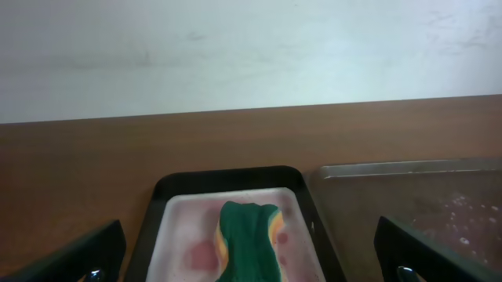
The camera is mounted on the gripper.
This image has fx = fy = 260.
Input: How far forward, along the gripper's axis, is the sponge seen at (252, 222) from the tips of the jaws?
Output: About 135 millimeters, forward only.
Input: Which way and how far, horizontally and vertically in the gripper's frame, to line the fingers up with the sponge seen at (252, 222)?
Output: It's 1 millimeter to the right and 125 millimeters down in the gripper's frame.
